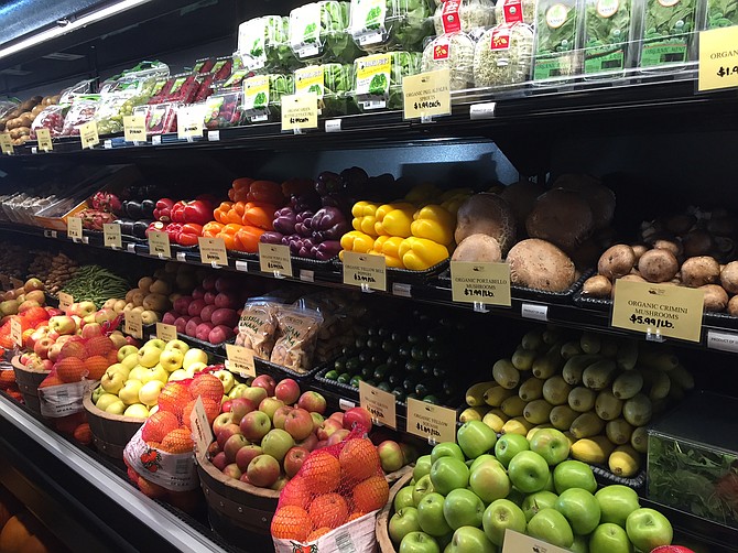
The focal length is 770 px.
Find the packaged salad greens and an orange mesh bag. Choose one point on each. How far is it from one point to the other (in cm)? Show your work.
Packaged salad greens: pixel (382, 78), depth ≈ 147.6 cm
Orange mesh bag: pixel (173, 441), depth ≈ 172.3 cm
Offset across the image ≈ 88.1 cm
Depth offset = 172.3 − 147.6 = 24.7 cm
Distance = √(offset across the image² + depth offset²) = √(88.1² + 24.7²) = 91.5 cm
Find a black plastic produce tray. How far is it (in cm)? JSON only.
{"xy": [533, 292], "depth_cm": 130.9}
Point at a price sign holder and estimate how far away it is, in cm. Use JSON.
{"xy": [658, 310], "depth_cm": 117.2}
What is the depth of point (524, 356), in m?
1.488
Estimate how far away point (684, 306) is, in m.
1.148
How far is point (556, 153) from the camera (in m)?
1.690
